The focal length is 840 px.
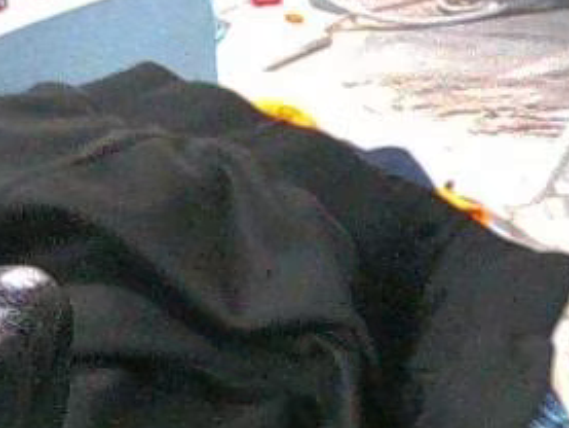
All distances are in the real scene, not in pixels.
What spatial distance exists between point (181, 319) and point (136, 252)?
29 mm

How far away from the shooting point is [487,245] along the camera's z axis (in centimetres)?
37.7

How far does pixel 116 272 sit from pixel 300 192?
7.5 cm

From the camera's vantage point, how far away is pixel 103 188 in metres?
0.309

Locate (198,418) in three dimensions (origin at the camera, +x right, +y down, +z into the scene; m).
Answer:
(-0.027, 0.065, 0.263)

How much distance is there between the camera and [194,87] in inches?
17.06

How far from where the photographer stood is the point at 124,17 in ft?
1.832

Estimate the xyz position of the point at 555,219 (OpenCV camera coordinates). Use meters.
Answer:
(0.431, 0.009, 1.335)

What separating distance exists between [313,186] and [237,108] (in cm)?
9.1

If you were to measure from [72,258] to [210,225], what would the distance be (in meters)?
0.051

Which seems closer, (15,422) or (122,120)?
(15,422)

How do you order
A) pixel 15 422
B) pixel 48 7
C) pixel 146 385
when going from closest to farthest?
pixel 15 422, pixel 146 385, pixel 48 7

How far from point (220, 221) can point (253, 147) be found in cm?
5.8

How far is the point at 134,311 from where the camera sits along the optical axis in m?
0.287

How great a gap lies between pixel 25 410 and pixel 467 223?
33.8 cm

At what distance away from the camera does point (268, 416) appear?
0.270m

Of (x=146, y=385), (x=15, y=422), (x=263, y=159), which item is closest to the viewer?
(x=15, y=422)

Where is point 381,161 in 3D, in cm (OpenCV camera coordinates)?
(5.1, -2.7, 44.7)

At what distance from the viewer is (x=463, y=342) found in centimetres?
31.7

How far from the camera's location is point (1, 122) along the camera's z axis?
41.2cm

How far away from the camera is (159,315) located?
0.287 metres

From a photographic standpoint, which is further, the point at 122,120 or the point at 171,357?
the point at 122,120
